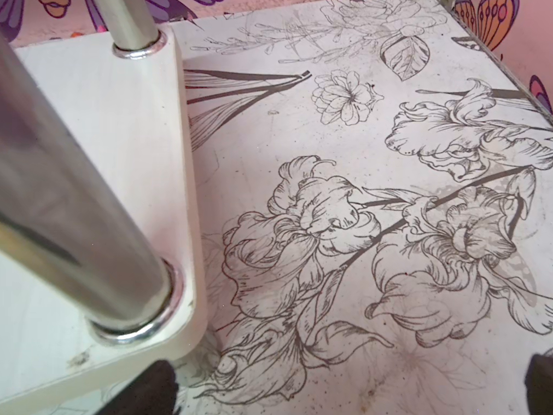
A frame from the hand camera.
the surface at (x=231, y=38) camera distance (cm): 35
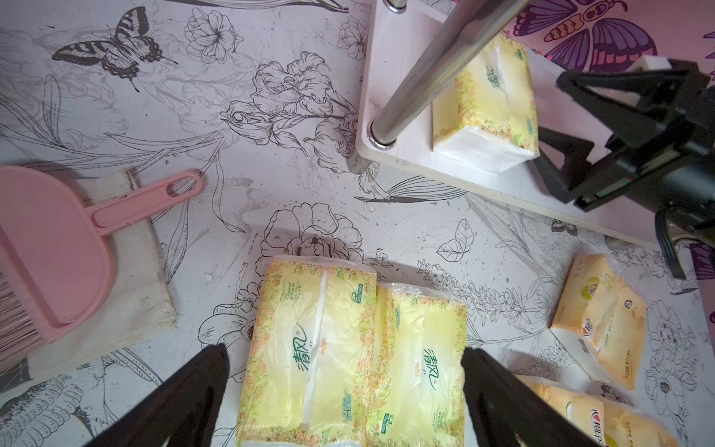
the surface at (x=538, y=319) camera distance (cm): 33
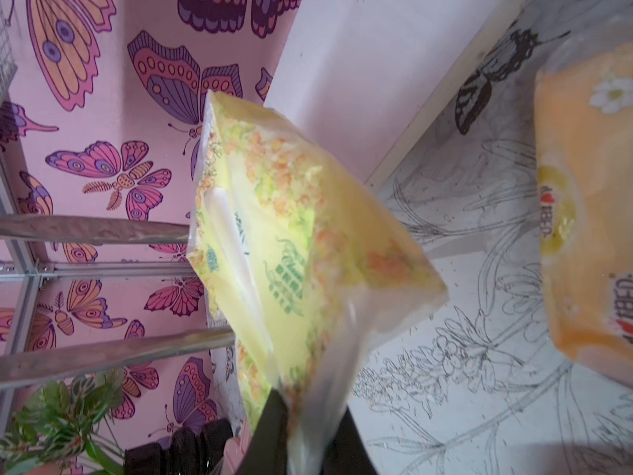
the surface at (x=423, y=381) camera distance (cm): 21
